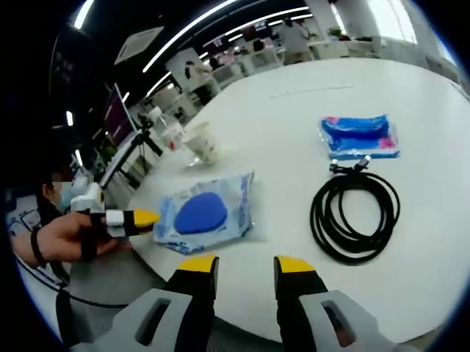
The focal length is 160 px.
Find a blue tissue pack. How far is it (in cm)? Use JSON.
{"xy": [351, 138], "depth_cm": 20.0}
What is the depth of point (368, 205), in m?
0.141
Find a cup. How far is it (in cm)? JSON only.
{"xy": [200, 141], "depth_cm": 29.5}
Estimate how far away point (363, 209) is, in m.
0.143
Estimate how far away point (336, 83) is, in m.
0.361
